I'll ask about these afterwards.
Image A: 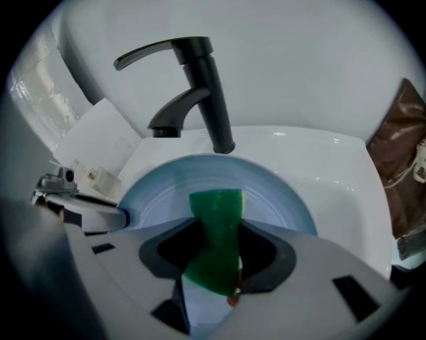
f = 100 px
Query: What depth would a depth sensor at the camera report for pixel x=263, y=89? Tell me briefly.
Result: The camera is 6.1 inches from pixel x=263, y=89.
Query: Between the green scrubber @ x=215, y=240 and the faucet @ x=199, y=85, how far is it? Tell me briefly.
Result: It comes to 6.8 inches.
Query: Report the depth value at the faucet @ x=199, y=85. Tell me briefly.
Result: About 3.9 inches.
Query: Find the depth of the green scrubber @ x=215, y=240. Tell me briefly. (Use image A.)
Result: Maybe 3.6 inches.
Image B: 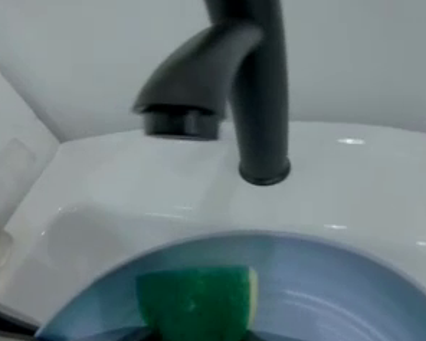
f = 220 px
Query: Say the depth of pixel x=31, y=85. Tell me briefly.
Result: 11.8 inches from the camera.
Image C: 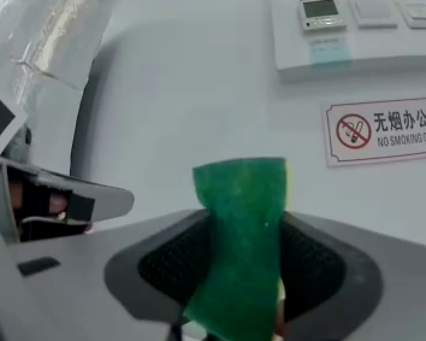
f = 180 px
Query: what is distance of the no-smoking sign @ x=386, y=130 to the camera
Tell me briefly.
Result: It's 9.0 inches away.
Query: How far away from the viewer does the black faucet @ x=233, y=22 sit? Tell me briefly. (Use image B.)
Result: Close to 3.8 inches.
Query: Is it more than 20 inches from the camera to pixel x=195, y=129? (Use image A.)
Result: No.
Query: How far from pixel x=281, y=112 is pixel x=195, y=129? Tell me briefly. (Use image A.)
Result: I'd say 8.4 inches.
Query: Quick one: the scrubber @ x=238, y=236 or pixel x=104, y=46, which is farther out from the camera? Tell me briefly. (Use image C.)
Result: Pixel x=104, y=46 is further away.
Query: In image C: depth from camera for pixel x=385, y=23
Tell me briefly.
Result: Maybe 6.7 inches.
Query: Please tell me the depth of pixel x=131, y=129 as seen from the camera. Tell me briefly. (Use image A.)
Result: About 12.8 inches from the camera.
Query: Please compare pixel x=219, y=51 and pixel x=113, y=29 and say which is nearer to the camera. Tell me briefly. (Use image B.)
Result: The closer one is pixel x=219, y=51.
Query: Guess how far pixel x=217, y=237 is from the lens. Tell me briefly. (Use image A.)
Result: 3.6 inches from the camera.
